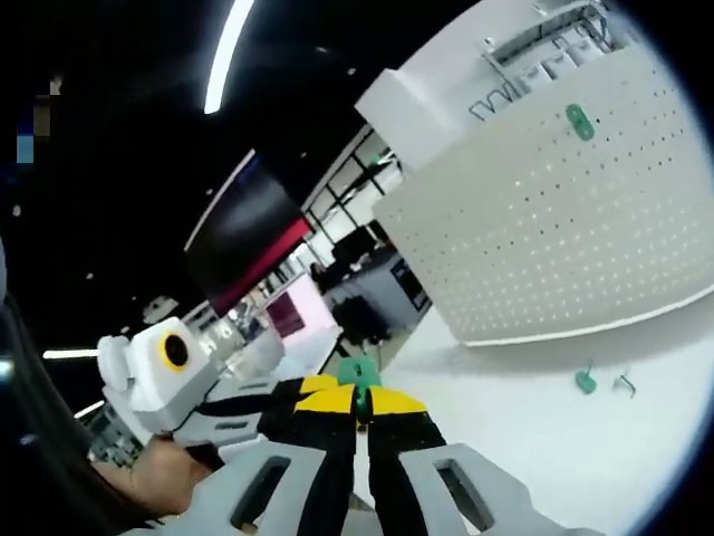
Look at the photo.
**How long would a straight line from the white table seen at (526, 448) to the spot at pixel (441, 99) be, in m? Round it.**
3.0

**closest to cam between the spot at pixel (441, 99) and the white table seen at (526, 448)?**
white table seen at (526, 448)

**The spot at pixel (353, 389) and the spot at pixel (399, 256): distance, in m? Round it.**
2.6

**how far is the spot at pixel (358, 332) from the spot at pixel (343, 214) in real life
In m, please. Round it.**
2.9

